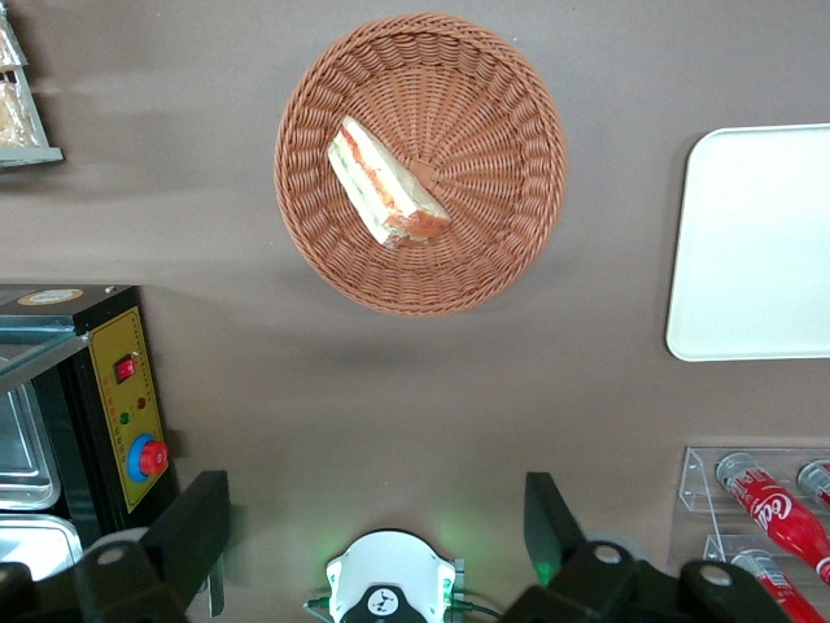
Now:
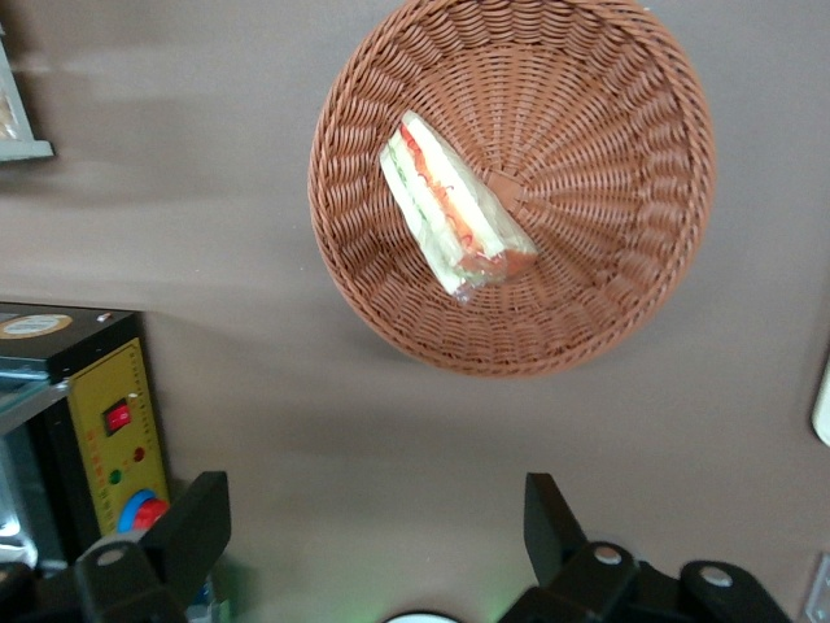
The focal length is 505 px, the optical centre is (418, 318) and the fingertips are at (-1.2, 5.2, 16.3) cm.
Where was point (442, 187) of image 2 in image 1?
[373, 169]
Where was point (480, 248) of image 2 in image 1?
[400, 210]
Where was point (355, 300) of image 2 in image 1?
[315, 261]
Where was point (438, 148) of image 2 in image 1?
[369, 142]
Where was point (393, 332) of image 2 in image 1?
[345, 285]
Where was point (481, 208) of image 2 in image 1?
[401, 183]
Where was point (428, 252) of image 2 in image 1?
[367, 221]
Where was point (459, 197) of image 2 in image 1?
[385, 176]
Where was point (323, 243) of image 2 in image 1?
[287, 217]
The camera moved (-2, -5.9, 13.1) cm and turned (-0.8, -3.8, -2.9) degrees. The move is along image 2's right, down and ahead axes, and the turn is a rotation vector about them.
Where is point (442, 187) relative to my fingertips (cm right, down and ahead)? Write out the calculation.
Match in image 1: (373, 169)
Lens distortion: small
Without the rotation = (373, 169) rotated by (0.8, 3.8, 2.9) degrees = (414, 161)
Shift in x = 414 - 442 = -28 px
Pixels from centre = 414 - 418 = -4 px
Depth = (focal length × move right - pixels from centre × move ahead) / shift = (505 × (-2) - (-4) × 13.1) / (-28) = (-1010 - (-52.4)) / (-28) = -957.6 / (-28) = 34.2 cm
Right of the camera = (x - centre x) × depth / focal length = (442 - 418) × 34.2 / 505 = 1.6 cm
Down from the camera = (y - centre y) × depth / focal length = (187 - 318) × 34.2 / 505 = -8.9 cm
From the fingertips = (right, down, depth) - fingertips = (1.6, -8.9, 34.2) - (-1.2, 5.2, 16.3) = (2.8, -14.1, 17.9) cm
Would closing now pinch that exact spot? no
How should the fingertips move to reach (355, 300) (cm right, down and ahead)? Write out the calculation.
Match in image 1: (315, 261)
Lens distortion: small
Without the rotation = (315, 261) rotated by (0.8, 3.8, 2.9) degrees = (352, 250)
Shift in y = 250 - 300 = -50 px
Pixels from centre = 250 - 318 = -68 px
Depth = (focal length × move down - pixels from centre × move ahead) / shift = (505 × (-5.9) - (-68) × 13.1) / (-50) = (-2979.5 - (-890.8)) / (-50) = -2088.7 / (-50) = 41.8 cm
Right of the camera = (x - centre x) × depth / focal length = (355 - 418) × 41.8 / 505 = -5.2 cm
Down from the camera = (y - centre y) × depth / focal length = (300 - 318) × 41.8 / 505 = -1.5 cm
From the fingertips = (right, down, depth) - fingertips = (-5.2, -1.5, 41.8) - (-1.2, 5.2, 16.3) = (-4.0, -6.7, 25.5) cm
Would closing now pinch that exact spot? no
